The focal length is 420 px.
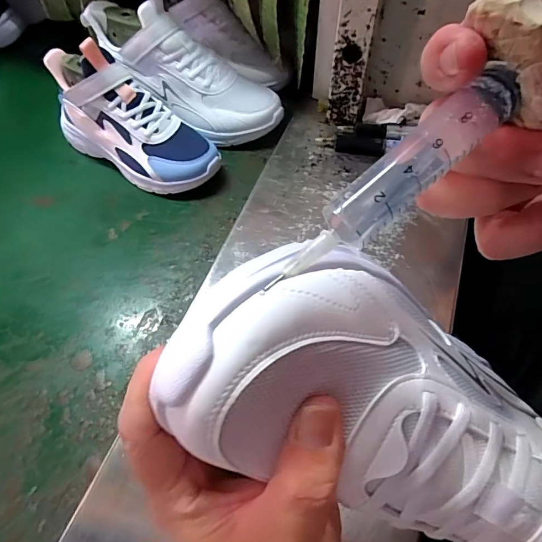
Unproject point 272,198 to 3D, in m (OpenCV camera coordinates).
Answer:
(0.001, -0.084, 0.486)

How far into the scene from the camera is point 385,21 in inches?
18.78

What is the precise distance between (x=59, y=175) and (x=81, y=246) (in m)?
0.135

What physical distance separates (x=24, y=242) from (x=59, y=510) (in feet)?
0.964

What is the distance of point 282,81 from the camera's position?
62.0 centimetres

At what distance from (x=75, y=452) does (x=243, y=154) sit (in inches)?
15.73

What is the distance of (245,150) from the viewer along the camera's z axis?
1.892 feet

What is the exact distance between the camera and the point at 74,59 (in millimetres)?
502

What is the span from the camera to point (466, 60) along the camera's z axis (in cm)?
12.0

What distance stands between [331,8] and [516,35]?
0.442 meters

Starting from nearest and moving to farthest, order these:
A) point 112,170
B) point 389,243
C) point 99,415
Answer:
point 99,415, point 389,243, point 112,170

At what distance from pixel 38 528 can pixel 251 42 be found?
627mm

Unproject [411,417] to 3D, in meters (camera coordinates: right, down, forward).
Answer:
(0.054, 0.057, 0.165)

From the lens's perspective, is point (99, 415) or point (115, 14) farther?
point (115, 14)

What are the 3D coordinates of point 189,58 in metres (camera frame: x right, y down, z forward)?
(-0.105, -0.274, 0.545)

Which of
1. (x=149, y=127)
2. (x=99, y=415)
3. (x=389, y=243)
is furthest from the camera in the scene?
(x=149, y=127)

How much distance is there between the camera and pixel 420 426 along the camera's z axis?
0.165 meters

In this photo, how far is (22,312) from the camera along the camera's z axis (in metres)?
0.438

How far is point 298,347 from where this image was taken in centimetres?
13.8

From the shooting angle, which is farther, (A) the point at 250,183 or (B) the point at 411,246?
(A) the point at 250,183

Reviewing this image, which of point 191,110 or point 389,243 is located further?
point 191,110

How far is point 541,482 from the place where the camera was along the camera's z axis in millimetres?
183

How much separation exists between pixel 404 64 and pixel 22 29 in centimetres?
65.6
